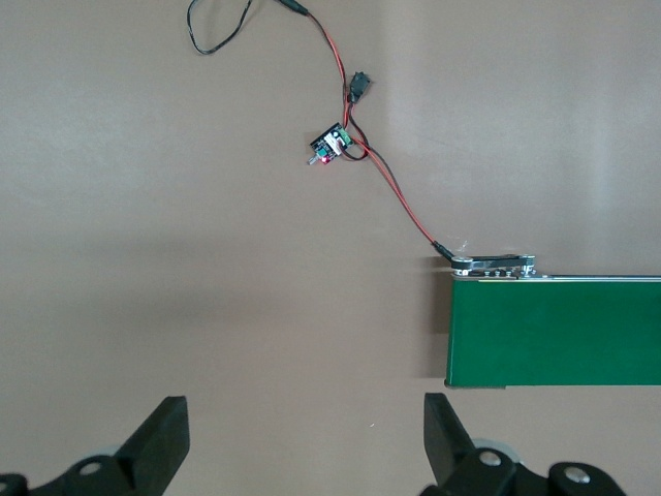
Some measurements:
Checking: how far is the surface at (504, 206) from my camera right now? That's 57 centimetres.
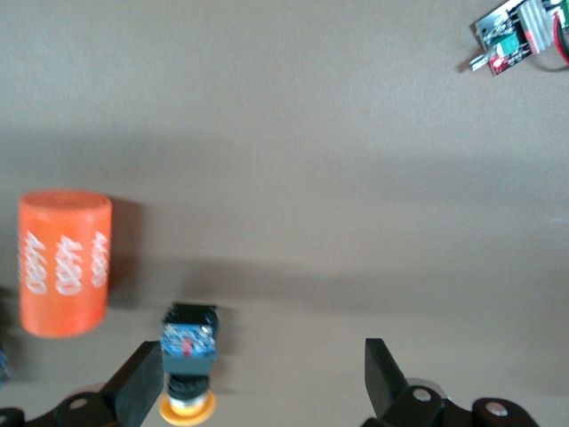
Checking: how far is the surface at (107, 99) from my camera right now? That's 21 centimetres.
